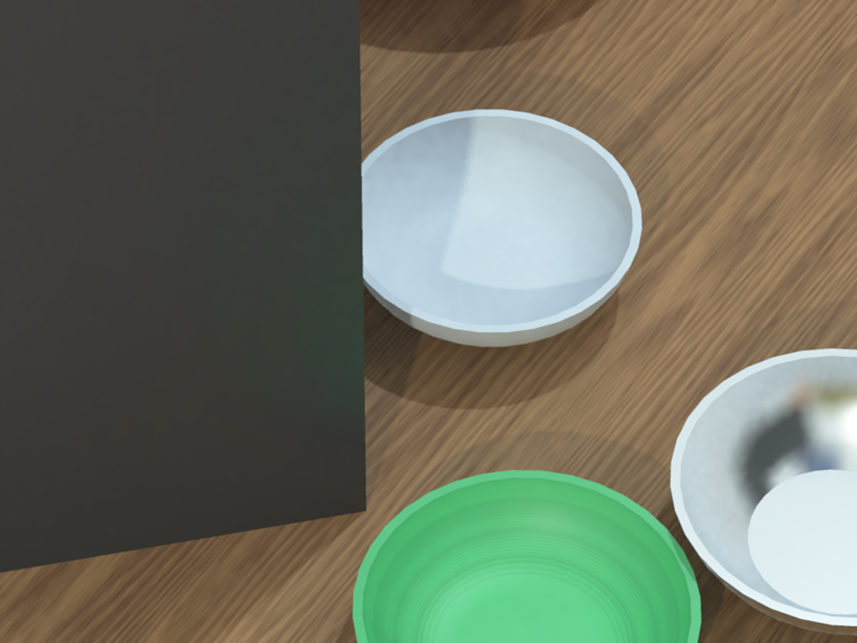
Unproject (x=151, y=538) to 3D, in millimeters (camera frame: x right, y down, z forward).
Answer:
(-88, 69, 1234)

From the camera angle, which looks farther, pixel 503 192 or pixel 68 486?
pixel 503 192

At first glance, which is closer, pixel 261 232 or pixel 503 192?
pixel 261 232

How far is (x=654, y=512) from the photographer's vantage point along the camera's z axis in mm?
1247

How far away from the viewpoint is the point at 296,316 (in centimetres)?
116.8

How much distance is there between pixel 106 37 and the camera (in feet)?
3.487

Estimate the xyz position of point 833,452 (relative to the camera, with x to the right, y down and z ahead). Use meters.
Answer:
(0.130, 0.042, 1.254)

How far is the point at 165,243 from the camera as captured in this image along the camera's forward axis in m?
1.131

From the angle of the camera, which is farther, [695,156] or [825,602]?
[695,156]

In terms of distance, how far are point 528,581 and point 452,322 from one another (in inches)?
3.62

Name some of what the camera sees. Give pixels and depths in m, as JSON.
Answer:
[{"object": "bowl", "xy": [495, 226], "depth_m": 1.321}]

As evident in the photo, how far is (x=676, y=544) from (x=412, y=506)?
0.083 m

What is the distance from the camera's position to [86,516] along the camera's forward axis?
121.8cm

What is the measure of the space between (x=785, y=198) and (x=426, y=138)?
126 millimetres

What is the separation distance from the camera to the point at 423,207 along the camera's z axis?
1.322 m

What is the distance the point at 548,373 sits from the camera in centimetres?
128.4

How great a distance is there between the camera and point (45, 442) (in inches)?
46.72

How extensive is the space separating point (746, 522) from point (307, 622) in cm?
14.3
